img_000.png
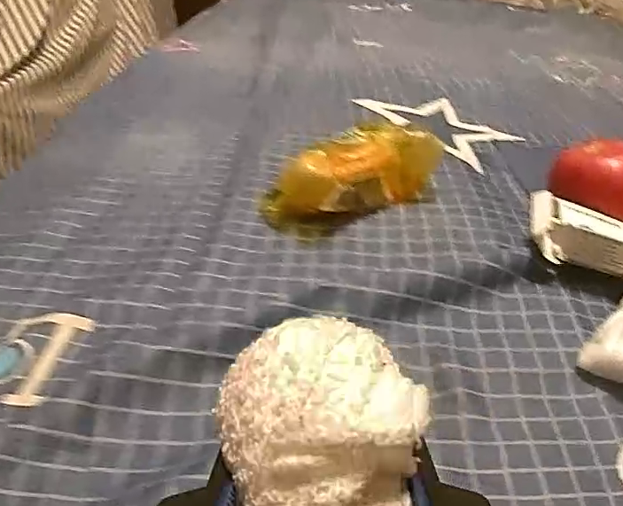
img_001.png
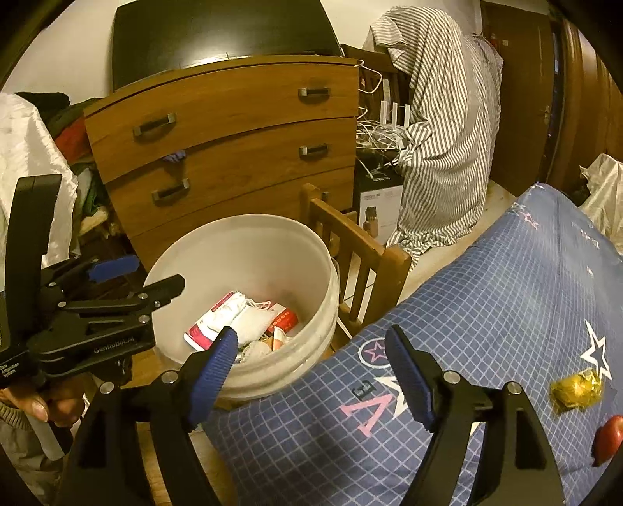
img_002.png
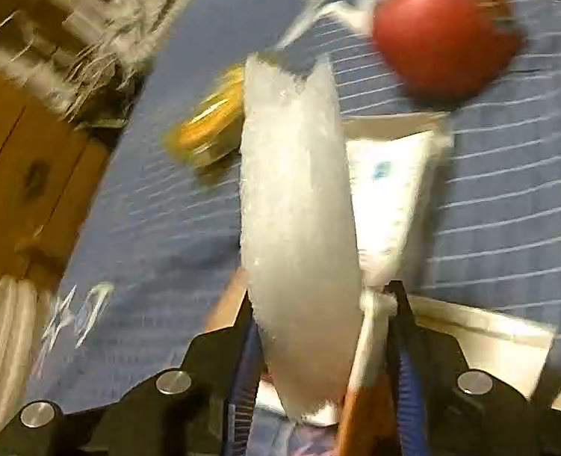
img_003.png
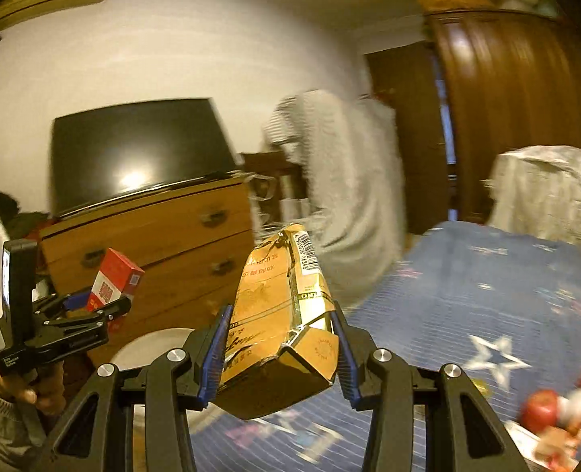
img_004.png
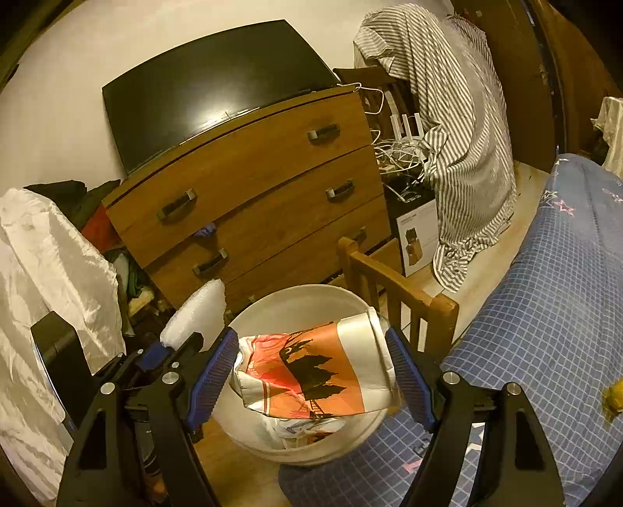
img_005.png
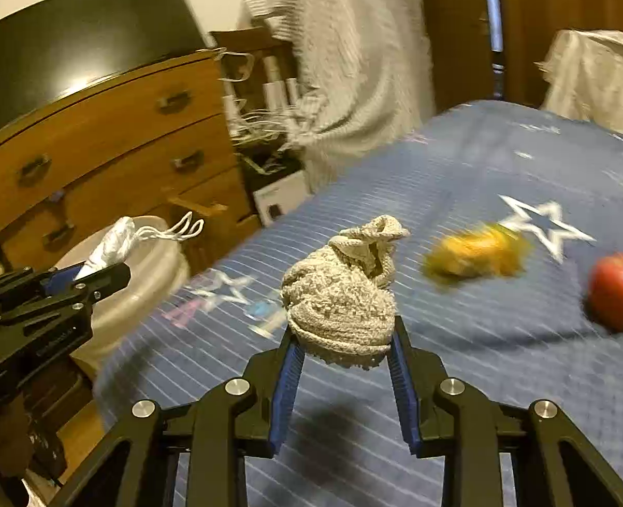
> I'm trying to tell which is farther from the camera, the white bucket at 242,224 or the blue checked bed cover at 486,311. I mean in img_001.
the white bucket
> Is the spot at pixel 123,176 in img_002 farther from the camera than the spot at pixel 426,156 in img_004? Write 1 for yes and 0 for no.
0
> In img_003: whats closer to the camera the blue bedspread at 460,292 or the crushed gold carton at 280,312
the crushed gold carton
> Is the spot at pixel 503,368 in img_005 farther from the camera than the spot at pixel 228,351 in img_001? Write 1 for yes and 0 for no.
1
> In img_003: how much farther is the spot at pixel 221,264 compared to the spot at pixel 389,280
0.270 m
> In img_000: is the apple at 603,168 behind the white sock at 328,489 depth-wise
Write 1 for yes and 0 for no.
1
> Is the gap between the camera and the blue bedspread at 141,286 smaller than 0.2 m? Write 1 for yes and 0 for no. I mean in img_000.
0
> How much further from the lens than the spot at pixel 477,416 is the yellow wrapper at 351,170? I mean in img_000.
0.114 m
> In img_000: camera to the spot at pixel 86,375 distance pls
0.202 m
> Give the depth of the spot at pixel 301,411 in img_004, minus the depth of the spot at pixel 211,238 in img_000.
-0.196 m
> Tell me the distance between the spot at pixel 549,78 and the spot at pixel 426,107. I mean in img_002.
0.073 m
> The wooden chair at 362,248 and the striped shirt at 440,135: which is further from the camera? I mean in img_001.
the striped shirt
